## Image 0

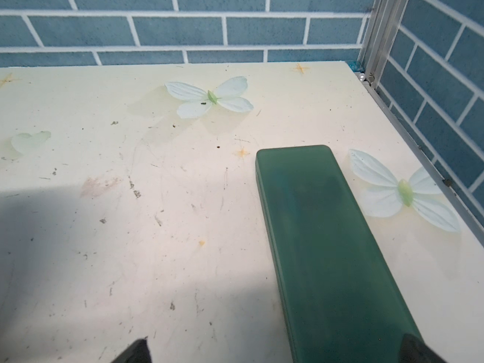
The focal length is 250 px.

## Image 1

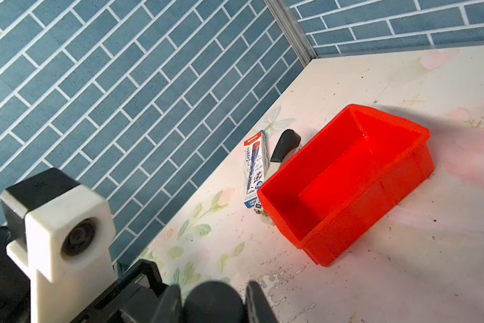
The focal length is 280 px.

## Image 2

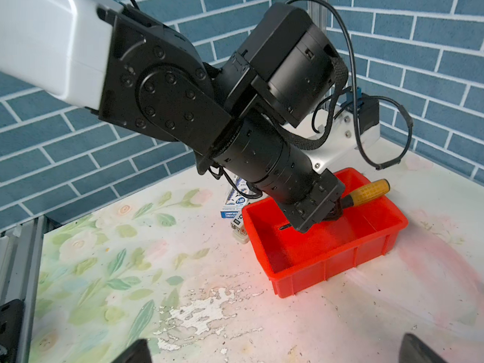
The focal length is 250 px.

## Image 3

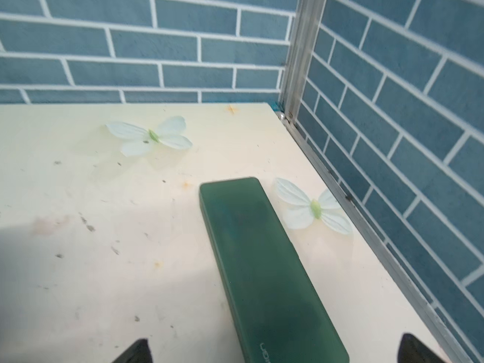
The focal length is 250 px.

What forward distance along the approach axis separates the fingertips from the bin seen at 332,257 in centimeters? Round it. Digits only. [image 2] 19
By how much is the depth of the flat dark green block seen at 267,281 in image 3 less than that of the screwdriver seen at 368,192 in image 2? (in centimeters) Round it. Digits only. 13
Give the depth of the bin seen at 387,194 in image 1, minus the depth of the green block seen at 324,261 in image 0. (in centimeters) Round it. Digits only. 16
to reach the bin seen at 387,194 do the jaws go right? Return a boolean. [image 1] True
